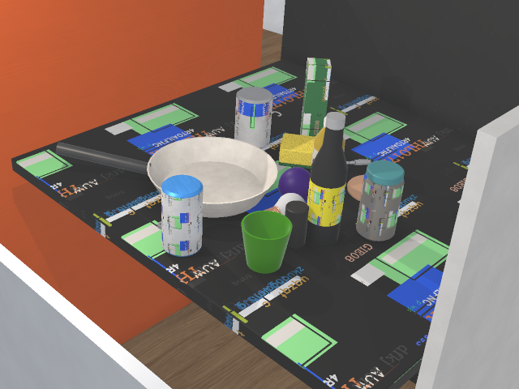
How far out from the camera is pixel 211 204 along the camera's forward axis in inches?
50.95

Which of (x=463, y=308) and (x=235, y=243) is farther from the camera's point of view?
(x=235, y=243)

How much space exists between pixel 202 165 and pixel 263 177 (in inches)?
5.03

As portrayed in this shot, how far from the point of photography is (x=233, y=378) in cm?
203.5

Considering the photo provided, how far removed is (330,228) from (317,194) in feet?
0.230

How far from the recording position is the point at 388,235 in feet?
4.246

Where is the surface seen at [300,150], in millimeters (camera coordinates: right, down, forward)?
(80, -87, 1481)

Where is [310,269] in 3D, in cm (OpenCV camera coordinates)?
(8.2, 12.2, 122.8)

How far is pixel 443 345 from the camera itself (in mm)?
835

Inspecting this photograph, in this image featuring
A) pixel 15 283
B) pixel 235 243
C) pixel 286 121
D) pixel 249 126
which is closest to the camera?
pixel 15 283

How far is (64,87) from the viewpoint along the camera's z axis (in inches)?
63.28

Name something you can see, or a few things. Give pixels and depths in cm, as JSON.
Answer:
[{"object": "bottle", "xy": [328, 185], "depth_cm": 121.9}, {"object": "can", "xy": [253, 116], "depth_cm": 150.4}]

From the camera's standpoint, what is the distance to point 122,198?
1.369 metres

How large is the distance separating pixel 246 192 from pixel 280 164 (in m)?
0.128

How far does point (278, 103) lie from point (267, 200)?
0.411 metres

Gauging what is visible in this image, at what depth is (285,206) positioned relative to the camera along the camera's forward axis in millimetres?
1304

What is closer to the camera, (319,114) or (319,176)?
(319,176)

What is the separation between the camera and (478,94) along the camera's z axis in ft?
5.251
